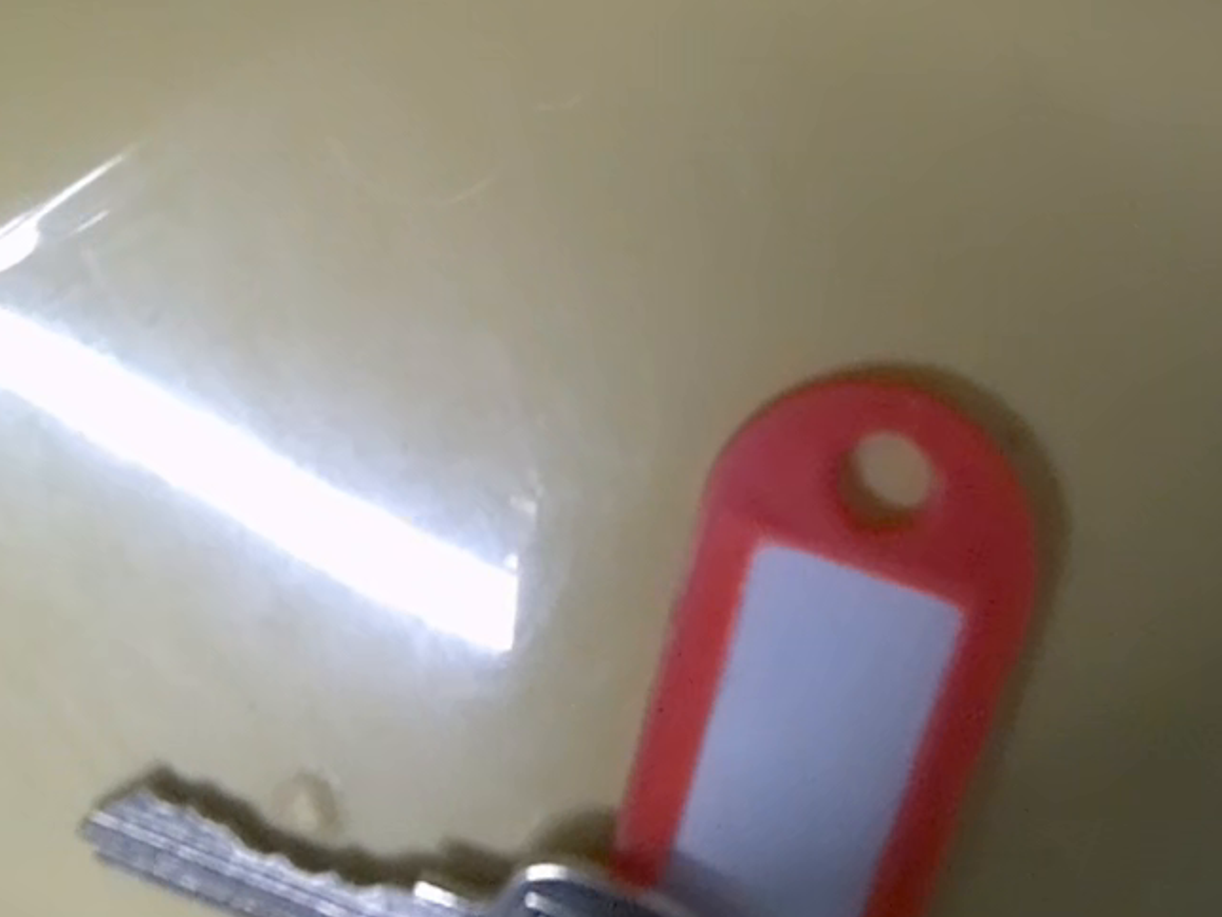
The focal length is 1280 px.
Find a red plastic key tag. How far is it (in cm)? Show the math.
Location: (852, 608)
Opposite edges: (668, 642), (980, 752)
Span in pixels = sqrt((980 - 668)^2 + (752 - 642)^2) = 331 px
Real span ≈ 2.3 cm
Distance = focal length * real span / span in pixels = 1280 * 2.3 / 331 = 8.9 cm
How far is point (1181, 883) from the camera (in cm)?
9.2
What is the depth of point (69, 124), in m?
0.09
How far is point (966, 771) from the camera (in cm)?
9.0
